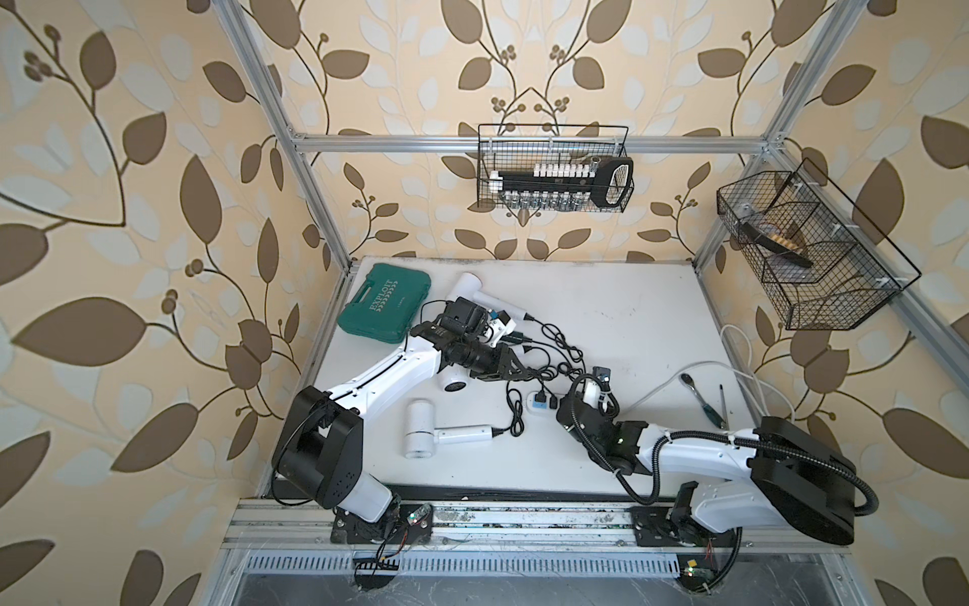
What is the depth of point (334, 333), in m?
1.074
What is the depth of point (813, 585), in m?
0.693
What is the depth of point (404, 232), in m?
1.177
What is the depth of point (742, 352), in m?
1.059
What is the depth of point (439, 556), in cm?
72.3
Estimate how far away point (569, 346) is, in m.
1.001
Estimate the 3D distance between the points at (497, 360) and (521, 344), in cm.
29.4
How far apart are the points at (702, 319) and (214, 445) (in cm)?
122.3
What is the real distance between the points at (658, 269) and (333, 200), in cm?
104.0
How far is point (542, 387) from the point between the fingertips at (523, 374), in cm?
9.1
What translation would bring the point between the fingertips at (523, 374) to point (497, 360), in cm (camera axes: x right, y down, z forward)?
-5.5, -4.4, -8.1
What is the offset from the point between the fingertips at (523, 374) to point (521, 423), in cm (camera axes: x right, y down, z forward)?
-0.1, 13.1, 8.2
